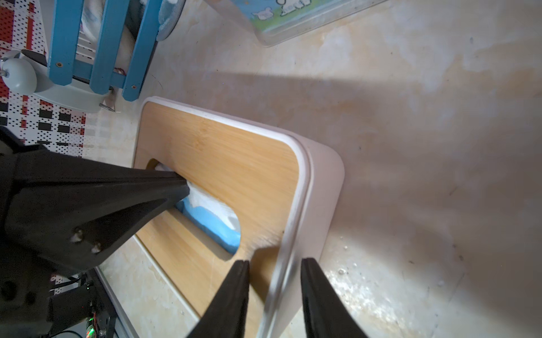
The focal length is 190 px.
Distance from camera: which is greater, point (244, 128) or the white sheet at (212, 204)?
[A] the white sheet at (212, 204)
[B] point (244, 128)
A
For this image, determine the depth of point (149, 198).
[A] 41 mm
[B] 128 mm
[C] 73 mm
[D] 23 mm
B
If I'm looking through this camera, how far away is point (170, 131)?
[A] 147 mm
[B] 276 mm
A
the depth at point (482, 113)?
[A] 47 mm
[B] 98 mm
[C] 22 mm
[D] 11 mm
B
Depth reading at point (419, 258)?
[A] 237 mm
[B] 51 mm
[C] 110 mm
C
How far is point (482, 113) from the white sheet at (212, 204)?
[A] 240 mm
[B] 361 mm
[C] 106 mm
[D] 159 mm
D
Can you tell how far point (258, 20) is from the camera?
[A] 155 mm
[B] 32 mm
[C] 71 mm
A
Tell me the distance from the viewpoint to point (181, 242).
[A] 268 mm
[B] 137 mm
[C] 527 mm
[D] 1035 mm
B
